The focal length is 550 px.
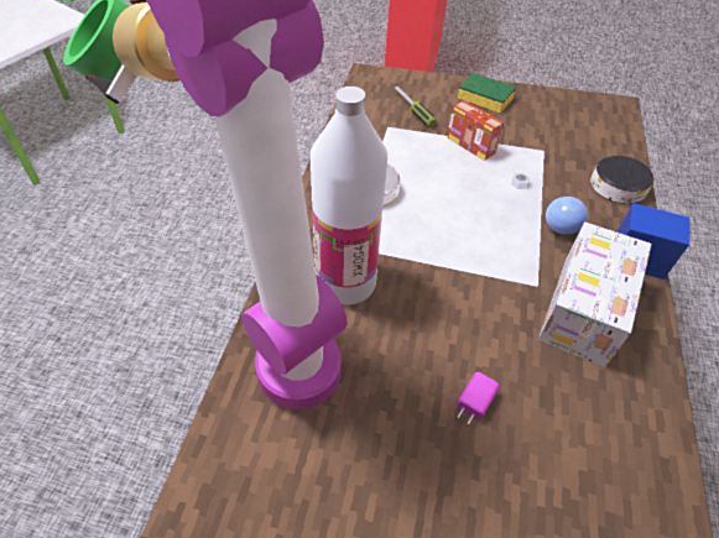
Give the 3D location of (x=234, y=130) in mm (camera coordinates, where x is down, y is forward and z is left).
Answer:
(-104, 399, 94)

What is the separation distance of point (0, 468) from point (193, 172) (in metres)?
1.095

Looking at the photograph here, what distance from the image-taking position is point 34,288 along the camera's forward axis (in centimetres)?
157.2

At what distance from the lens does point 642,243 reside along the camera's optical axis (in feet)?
2.467

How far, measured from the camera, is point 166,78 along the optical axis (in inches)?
19.06

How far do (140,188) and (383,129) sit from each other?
1170 millimetres

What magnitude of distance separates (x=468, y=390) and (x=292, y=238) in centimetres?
31.4

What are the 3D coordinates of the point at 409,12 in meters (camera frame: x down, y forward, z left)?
(-0.865, 1.831, -0.165)

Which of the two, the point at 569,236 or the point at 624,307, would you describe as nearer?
the point at 624,307

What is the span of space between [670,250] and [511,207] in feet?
0.735

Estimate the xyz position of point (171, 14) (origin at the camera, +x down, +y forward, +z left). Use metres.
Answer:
(-0.165, 0.336, 0.121)

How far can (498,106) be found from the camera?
105.5 centimetres

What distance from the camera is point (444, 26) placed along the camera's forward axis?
2624 mm

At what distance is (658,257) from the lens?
79.4 cm

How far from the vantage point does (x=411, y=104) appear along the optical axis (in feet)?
3.466

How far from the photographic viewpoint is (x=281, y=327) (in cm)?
56.6

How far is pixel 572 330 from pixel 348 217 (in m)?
0.313

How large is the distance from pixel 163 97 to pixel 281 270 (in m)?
2.002

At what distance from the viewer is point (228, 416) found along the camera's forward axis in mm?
660
